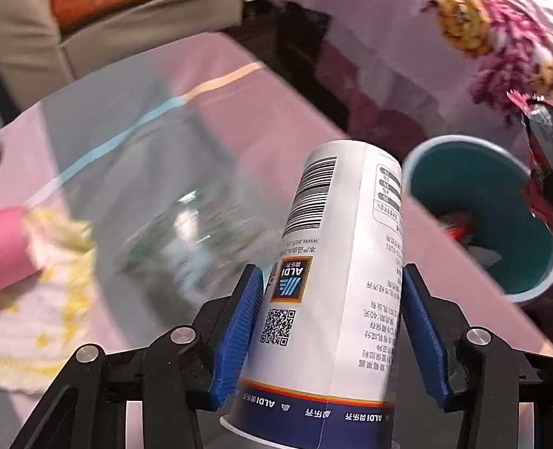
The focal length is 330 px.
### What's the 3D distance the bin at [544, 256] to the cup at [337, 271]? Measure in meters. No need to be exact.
0.39 meters.

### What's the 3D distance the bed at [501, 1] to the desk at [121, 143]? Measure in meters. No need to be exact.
0.59 meters.

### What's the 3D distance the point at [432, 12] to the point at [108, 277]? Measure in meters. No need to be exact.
0.56 meters.

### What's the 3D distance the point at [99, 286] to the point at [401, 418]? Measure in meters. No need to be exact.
0.24 meters.

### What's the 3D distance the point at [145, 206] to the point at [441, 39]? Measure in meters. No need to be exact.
0.48 meters.

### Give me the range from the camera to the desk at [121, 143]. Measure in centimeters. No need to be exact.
30 centimeters.

